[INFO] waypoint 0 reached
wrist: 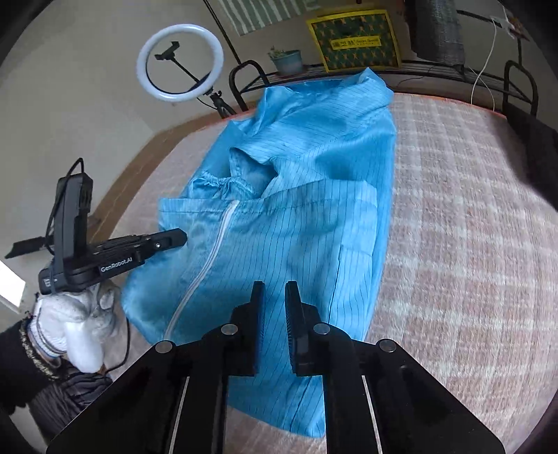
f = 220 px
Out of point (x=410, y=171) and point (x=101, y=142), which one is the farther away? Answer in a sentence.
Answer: Comparing point (x=101, y=142) and point (x=410, y=171), the more distant object is point (x=101, y=142).
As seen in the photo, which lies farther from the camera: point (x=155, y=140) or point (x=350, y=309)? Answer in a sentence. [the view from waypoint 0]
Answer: For point (x=155, y=140) versus point (x=350, y=309), the deeper object is point (x=155, y=140).
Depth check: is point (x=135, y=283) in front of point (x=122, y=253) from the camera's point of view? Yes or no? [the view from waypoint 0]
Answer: no
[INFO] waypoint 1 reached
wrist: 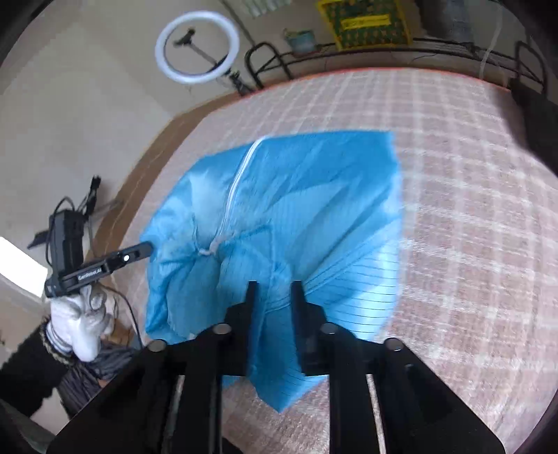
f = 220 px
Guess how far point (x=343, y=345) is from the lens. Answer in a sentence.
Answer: Point (x=343, y=345) appears at a camera distance of 0.064 meters.
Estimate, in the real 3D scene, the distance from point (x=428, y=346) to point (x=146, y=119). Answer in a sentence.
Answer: The estimated distance from point (x=146, y=119) to point (x=428, y=346) is 3.146 meters.
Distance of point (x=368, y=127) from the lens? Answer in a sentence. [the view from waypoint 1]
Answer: The distance from the camera to point (x=368, y=127) comes out to 0.255 meters.
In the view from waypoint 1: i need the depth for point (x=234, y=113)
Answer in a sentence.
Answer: Point (x=234, y=113) lies at roughly 0.530 meters from the camera.
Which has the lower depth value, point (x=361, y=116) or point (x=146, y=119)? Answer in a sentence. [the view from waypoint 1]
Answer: Measured from the camera, the closer of point (x=361, y=116) and point (x=146, y=119) is point (x=361, y=116).
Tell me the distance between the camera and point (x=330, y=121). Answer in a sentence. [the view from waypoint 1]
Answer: The camera sees point (x=330, y=121) at a depth of 0.302 meters.
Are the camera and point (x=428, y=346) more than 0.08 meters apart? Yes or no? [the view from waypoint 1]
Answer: yes
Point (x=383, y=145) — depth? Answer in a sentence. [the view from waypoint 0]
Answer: In camera coordinates, point (x=383, y=145) has a depth of 0.231 meters.
